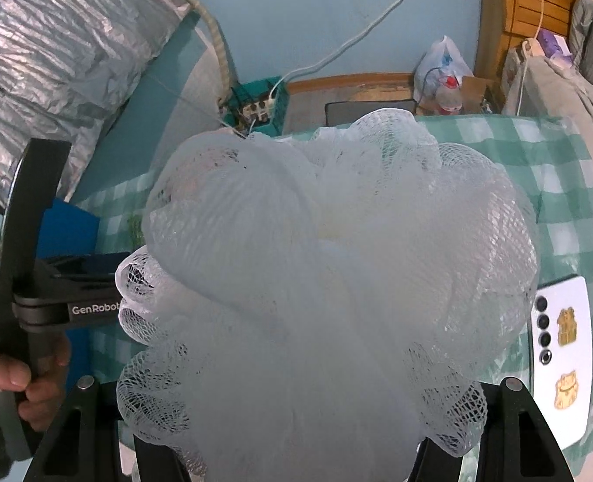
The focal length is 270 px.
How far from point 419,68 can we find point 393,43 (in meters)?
0.162

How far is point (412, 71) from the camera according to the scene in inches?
39.13

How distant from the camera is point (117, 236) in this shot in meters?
0.330

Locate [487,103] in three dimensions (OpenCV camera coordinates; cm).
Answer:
(73.8, -54.0, 74.6)

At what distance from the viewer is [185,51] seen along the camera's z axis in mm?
849

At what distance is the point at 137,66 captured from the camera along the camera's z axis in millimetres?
549

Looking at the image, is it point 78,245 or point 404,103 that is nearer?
point 78,245

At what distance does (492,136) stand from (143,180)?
438 millimetres

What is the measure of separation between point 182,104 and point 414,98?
0.980 m

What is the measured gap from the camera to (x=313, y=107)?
1.188 m

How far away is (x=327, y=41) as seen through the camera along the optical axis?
0.926 meters

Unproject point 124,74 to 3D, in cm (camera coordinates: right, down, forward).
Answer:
(-46.3, -45.2, 50.8)

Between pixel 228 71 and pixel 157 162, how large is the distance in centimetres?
54.5

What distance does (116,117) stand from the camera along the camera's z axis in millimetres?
487

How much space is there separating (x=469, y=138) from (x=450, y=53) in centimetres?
87.2

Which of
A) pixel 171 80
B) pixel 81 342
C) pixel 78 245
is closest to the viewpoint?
pixel 81 342

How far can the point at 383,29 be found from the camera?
812 millimetres

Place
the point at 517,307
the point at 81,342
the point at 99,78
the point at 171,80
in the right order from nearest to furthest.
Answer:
the point at 517,307 → the point at 81,342 → the point at 99,78 → the point at 171,80

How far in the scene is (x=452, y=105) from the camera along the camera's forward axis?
0.736 metres

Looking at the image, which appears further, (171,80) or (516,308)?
(171,80)

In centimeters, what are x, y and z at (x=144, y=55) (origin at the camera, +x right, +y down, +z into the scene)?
(-47.8, -58.4, 59.3)

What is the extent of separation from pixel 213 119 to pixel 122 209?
3.005 feet

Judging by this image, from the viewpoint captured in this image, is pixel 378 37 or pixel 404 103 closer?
pixel 404 103
